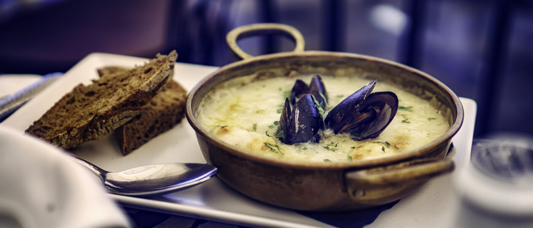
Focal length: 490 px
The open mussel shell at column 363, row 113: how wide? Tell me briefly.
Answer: roughly 2.9cm
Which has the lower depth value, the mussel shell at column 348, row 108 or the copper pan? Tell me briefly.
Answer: Should be the copper pan.
